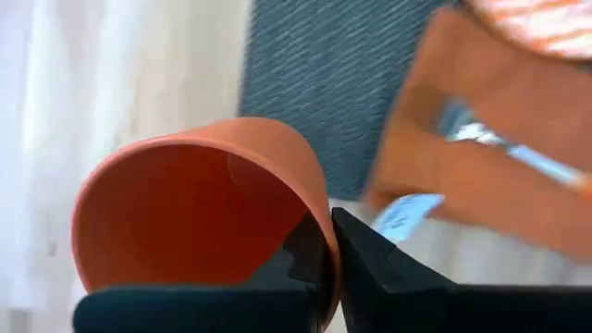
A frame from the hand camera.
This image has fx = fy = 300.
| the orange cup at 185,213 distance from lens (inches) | 5.2 |
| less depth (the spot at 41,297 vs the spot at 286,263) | spot at 286,263 |
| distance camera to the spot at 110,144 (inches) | 8.3 |
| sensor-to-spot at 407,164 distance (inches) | 8.6 |
